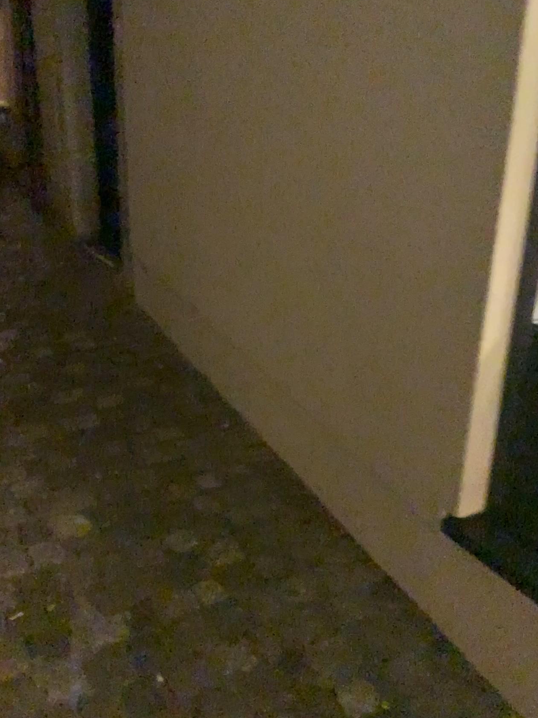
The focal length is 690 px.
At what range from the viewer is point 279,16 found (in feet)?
6.32

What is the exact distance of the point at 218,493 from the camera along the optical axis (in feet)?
6.98

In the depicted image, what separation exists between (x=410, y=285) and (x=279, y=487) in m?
0.88

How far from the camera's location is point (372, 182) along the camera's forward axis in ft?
5.45

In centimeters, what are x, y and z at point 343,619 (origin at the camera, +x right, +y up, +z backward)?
(18, -63, -169)

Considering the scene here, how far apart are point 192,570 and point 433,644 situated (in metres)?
0.62

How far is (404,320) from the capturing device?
1.63m

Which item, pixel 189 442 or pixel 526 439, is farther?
pixel 189 442

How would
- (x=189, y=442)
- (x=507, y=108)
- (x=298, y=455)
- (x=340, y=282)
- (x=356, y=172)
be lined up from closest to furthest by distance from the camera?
(x=507, y=108)
(x=356, y=172)
(x=340, y=282)
(x=298, y=455)
(x=189, y=442)

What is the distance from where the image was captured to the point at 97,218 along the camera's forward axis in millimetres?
4595

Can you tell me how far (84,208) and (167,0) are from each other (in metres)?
2.31

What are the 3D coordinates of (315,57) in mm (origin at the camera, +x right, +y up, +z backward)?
(122, 800, -1803)

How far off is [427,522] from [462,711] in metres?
0.39

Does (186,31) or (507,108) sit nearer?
(507,108)

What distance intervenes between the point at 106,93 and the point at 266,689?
3.77m

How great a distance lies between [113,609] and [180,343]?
1.47 meters

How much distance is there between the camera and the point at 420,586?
1.71 m

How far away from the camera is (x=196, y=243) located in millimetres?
2694

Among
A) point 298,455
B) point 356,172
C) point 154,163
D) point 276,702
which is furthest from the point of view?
point 154,163

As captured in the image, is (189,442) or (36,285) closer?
(189,442)

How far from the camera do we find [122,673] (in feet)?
5.04

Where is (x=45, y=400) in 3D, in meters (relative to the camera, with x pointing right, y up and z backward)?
(-0.83, -0.16, -2.58)

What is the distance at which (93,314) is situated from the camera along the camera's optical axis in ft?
11.0
